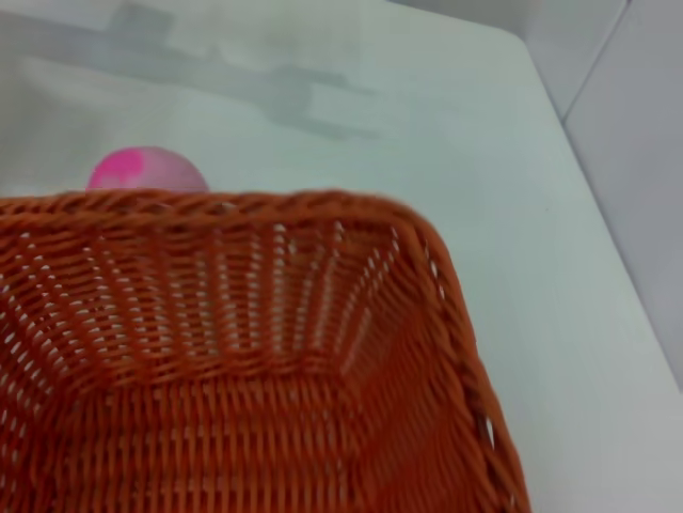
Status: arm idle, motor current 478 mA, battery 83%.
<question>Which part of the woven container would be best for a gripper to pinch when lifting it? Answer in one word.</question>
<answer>Rim</answer>
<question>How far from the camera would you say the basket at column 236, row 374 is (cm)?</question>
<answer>32.9cm.</answer>
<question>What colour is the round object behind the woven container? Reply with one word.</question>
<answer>Pink</answer>
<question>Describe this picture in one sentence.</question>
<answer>An empty reddish-brown woven basket sits on a pale table, with a round pink object partly hidden behind it and a shadow falling across the tabletop.</answer>
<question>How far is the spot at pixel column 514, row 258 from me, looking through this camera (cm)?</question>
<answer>45.3cm.</answer>
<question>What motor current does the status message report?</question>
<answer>The motor current is reported as 478 mA.</answer>
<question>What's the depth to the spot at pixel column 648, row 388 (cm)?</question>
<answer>39.5cm.</answer>
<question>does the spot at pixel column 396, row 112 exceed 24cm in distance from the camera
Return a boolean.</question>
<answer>True</answer>
